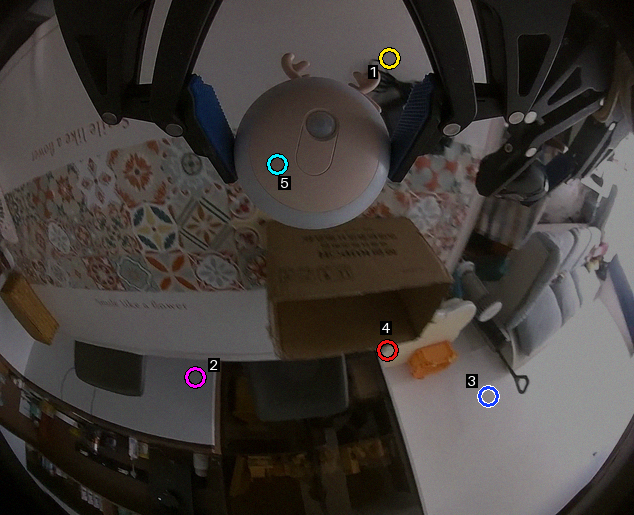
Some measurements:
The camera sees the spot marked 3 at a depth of 117.4 cm.
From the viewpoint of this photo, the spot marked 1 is 23.9 cm away.
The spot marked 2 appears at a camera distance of 92.7 cm.
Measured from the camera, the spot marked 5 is 9.2 cm away.
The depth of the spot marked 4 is 126.5 cm.
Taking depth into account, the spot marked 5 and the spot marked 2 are 119.8 cm apart.
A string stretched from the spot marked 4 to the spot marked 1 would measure 137.7 cm.
